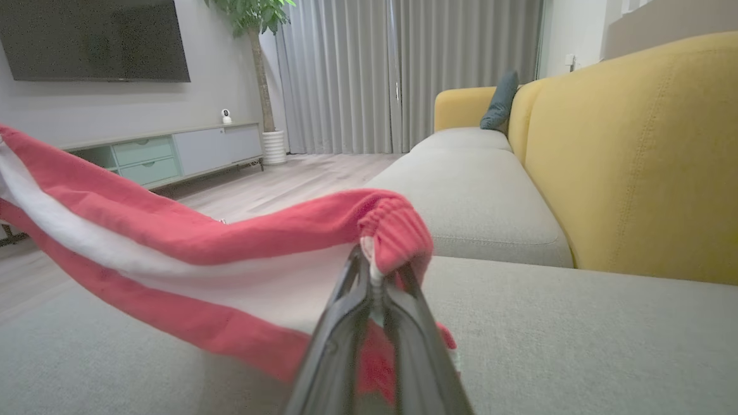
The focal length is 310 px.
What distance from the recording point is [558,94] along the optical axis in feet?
3.178

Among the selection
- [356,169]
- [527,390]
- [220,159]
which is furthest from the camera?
[356,169]

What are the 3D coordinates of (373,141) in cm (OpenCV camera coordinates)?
(6.0, -82.7, 398.1)

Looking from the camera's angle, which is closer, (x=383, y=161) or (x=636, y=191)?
(x=636, y=191)

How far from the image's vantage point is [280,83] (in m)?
4.115

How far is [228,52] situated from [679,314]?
12.397ft

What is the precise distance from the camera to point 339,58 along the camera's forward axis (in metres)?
3.813

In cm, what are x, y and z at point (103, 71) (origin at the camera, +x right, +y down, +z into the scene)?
(-177.8, -91.1, 209.9)

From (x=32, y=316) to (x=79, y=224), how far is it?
0.404 m

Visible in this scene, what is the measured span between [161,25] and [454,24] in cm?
270.0

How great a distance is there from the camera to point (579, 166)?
648mm

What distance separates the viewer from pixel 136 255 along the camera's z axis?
0.143 metres

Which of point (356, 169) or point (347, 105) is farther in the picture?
point (347, 105)

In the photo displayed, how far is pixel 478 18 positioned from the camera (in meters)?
3.260

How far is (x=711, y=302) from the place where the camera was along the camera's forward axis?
32.3cm

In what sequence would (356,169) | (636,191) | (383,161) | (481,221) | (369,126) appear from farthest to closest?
1. (369,126)
2. (383,161)
3. (356,169)
4. (481,221)
5. (636,191)

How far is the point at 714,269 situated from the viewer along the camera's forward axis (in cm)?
43.7

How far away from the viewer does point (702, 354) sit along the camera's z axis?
0.244 meters

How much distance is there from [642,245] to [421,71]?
11.461 feet

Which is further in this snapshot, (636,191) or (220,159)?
(220,159)

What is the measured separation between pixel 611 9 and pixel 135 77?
293.9 centimetres

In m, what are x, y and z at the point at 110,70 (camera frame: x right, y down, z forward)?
(-1.757, -0.933, 2.134)

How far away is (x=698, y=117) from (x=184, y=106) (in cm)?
324.9
